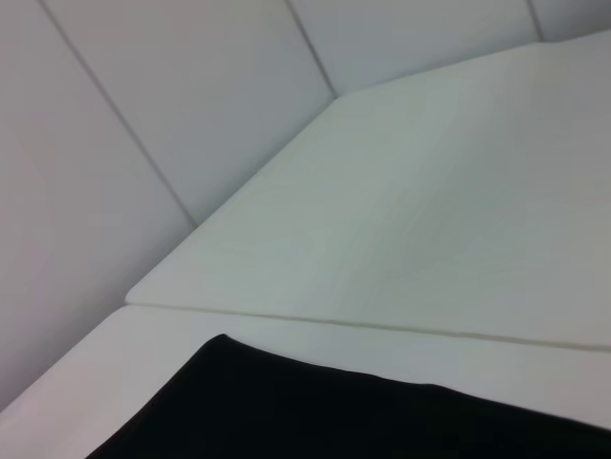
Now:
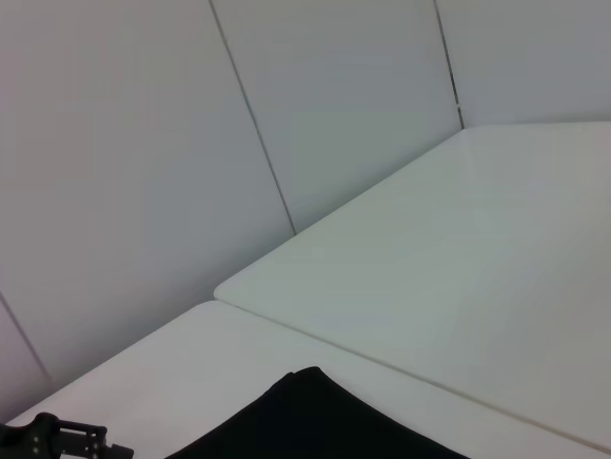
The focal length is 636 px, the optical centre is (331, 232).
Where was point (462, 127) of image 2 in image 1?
[335, 96]
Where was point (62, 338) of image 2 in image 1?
out of view
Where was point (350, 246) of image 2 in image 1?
[246, 225]
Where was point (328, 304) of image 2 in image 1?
[231, 280]
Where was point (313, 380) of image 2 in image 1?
[221, 346]
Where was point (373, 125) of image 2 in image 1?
[249, 110]
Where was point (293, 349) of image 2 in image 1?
[203, 327]
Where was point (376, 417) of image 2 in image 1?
[281, 361]
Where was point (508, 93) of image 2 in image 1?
[367, 57]
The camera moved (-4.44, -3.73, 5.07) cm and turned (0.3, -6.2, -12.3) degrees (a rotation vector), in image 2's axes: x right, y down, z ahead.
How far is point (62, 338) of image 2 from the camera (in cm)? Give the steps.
In image 1: out of view, so can't triangulate
Depth by eye ≈ 79.9 cm
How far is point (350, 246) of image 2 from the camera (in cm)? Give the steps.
In image 1: (246, 225)
Lens distortion: small
With the camera's turn undone = (246, 225) rotated by (-0.3, 6.2, 12.3) degrees = (318, 218)
Disparity in x = 318 − 350 = -32 px
Pixels from centre = 318 − 331 = -13 px
Depth = (focal length × move right − pixels from centre × move ahead) / disparity = (636 × (-4.44) − (-13) × 5.07) / (-32) = (-2823.84 − (-65.91)) / (-32) = -2757.93 / (-32) = 86.2 cm
